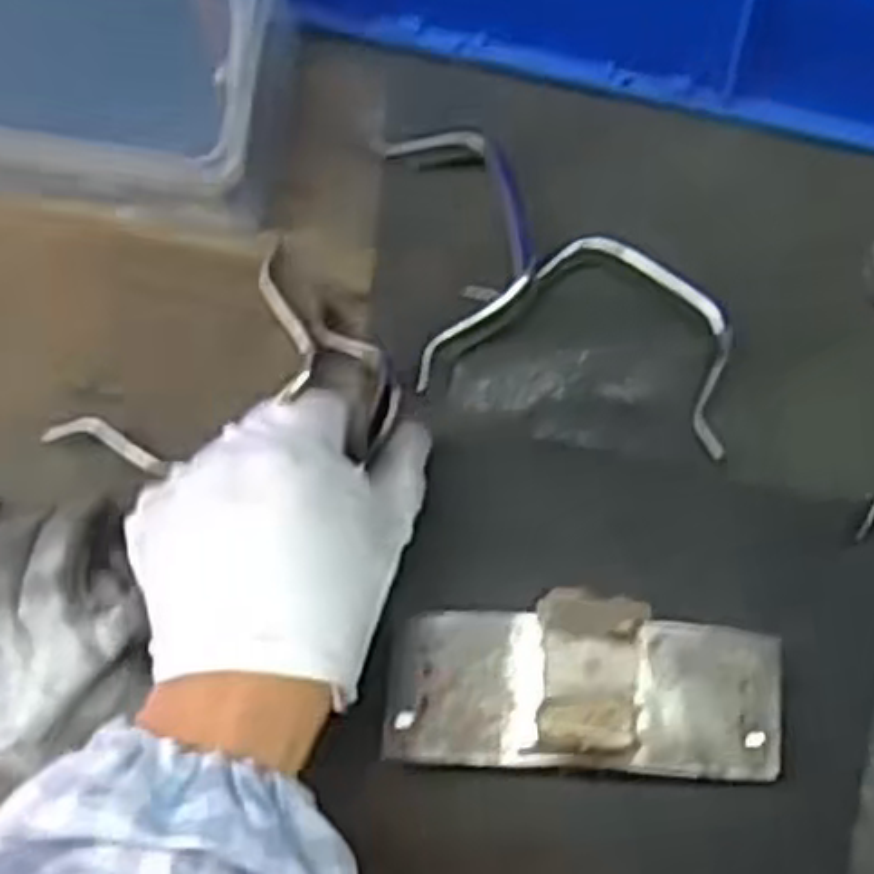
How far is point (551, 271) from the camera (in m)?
0.505
